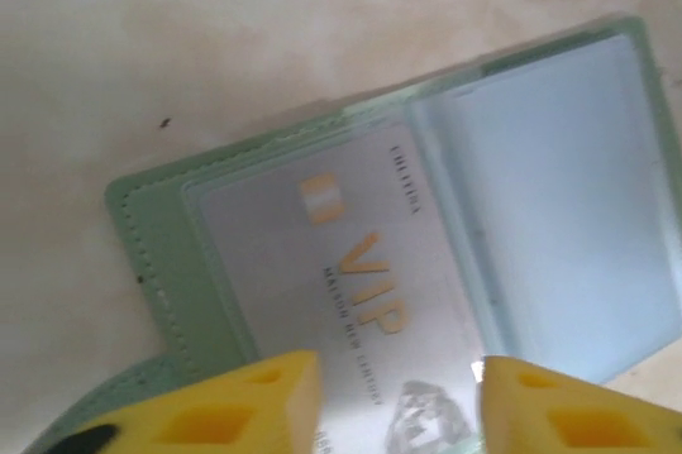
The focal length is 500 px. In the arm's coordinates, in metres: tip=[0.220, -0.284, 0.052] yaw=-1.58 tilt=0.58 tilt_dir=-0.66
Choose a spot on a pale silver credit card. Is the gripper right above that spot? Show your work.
Pale silver credit card: pixel (330, 239)
Where the gripper would land: (352, 333)
Error right in the image ≈ -0.005 m
Error up in the image ≈ 0.024 m
Image right, in the arm's axes = (cos(yaw), sin(yaw)) = (cos(-1.58), sin(-1.58)) = (-0.009, -1.000)
Image up, in the arm's axes = (-sin(yaw), cos(yaw)) = (1.000, -0.009)
Move = error right · image right + error up · image up = -0.005 · (-0.009, -1.000) + 0.024 · (1.000, -0.009) = (0.024, 0.005) m
New position = tip + move = (0.220, -0.284) + (0.024, 0.005) = (0.244, -0.279) m
Distance to move = √(0.024² + 0.005²) = 0.025 m
Lined up (within 0.02 m)? 0.025 ≥ 0.02, so no
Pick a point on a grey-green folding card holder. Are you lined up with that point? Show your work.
Grey-green folding card holder: pixel (496, 205)
Where the gripper would land: (352, 333)
Error right in the image ≈ 0.041 m
Error up in the image ≈ 0.032 m
Image right, in the arm's axes = (cos(yaw), sin(yaw)) = (cos(-1.58), sin(-1.58)) = (-0.009, -1.000)
Image up, in the arm's axes = (-sin(yaw), cos(yaw)) = (1.000, -0.009)
Move = error right · image right + error up · image up = 0.041 · (-0.009, -1.000) + 0.032 · (1.000, -0.009) = (0.032, -0.041) m
New position = tip + move = (0.220, -0.284) + (0.032, -0.041) = (0.252, -0.325) m
Distance to move = √(0.032² + (-0.041)²) = 0.052 m
Lined up (within 0.02 m)? 0.052 ≥ 0.02, so no
